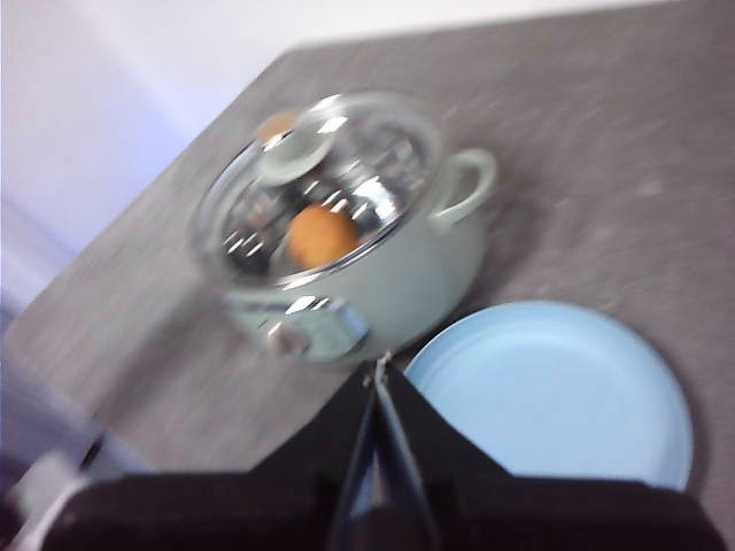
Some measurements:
Before approaching the plate at column 555, row 389, the arm must first move 132 mm to the right and 146 mm down.
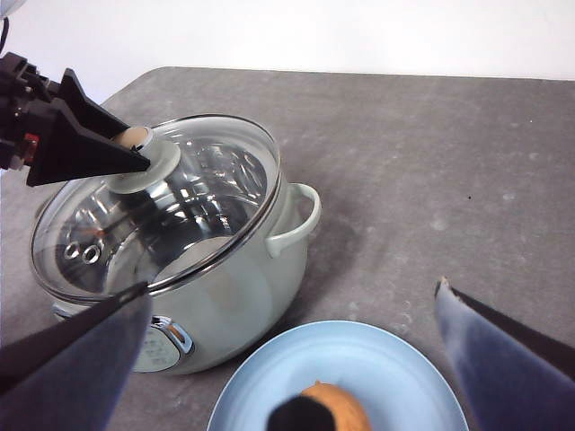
Before approaching the plate at column 402, row 391, the arm must first move 89 mm to the right and 186 mm down.
